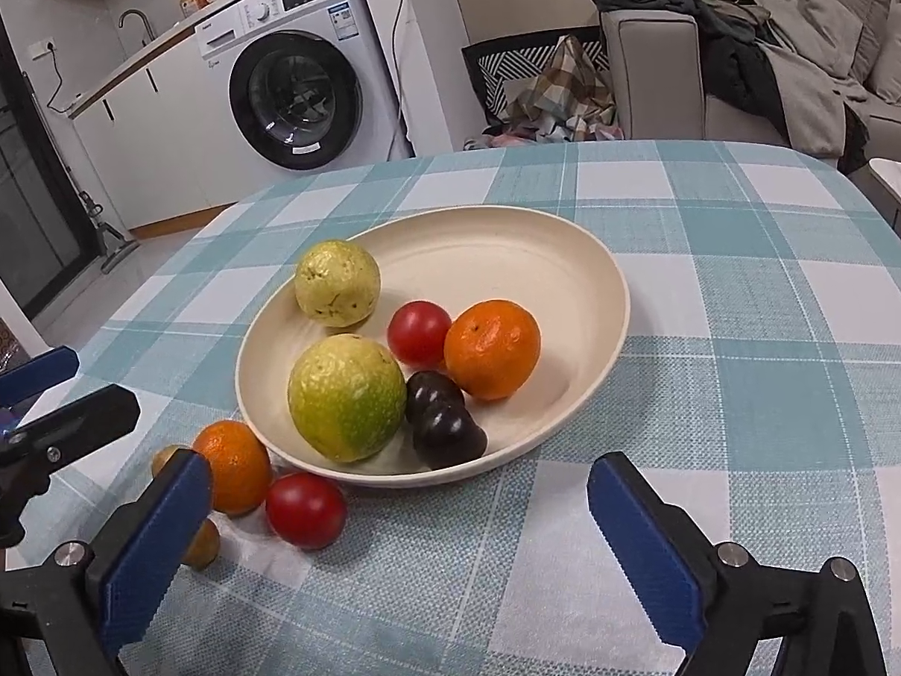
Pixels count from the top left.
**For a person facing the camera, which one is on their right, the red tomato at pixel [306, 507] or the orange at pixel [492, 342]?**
The red tomato.

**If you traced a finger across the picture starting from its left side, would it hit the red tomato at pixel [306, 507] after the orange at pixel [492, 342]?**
No.

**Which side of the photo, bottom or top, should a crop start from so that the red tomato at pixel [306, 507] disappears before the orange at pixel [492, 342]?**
Bottom.

